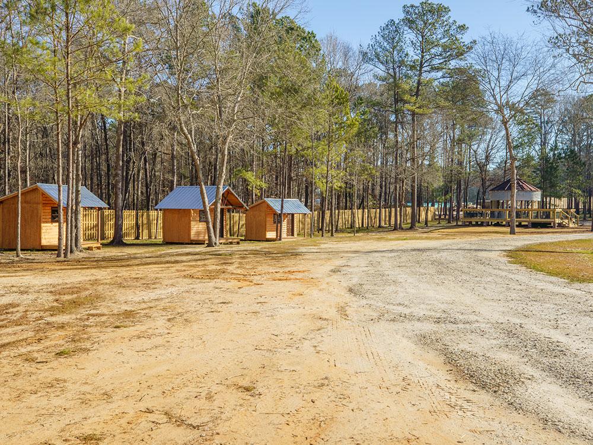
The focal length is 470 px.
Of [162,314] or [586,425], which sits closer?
[586,425]

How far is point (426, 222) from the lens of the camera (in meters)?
53.5

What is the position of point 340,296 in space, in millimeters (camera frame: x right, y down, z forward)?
(974, 1640, 10461)

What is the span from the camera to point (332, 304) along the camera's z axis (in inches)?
380

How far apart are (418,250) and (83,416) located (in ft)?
60.1

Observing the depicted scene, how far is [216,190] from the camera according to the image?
94.6ft

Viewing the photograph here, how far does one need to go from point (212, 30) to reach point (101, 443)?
22862mm

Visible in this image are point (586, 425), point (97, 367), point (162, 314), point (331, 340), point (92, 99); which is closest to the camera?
point (586, 425)

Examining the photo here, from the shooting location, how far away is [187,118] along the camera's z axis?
2791 centimetres

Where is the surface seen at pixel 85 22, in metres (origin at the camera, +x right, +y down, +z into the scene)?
(-7.20, -6.82, 16.17)

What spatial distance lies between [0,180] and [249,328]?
1396 inches

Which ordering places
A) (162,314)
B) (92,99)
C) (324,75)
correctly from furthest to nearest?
(324,75), (92,99), (162,314)

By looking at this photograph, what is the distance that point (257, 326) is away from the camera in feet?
25.5

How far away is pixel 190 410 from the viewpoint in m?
4.54

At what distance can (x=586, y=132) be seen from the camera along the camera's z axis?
63844 mm

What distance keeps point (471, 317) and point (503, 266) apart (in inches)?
316

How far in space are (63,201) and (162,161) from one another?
20523mm

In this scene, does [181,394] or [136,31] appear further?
[136,31]

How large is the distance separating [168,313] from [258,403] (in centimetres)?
449

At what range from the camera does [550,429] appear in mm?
4148

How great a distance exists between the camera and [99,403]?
4738 millimetres

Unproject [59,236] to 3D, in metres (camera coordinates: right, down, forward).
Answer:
(-9.15, 0.54, 18.28)

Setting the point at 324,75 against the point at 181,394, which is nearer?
the point at 181,394
